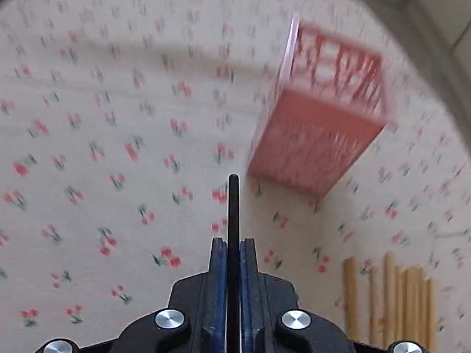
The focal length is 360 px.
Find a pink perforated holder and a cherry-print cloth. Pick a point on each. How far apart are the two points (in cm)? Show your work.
Pink perforated holder: at (330, 104), depth ≈ 21.4 cm
Cherry-print cloth: at (47, 185), depth ≈ 23.2 cm
Difference in the image plane ≈ 20.0 cm
Depth difference = 23.2 − 21.4 = 1.8 cm
Straight-line distance = √(difference in the image plane² + depth difference²) = √(20.0² + 1.8²) = 20.1 cm
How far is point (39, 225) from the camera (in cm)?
21.4
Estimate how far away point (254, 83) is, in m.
0.339
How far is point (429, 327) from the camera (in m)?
0.234
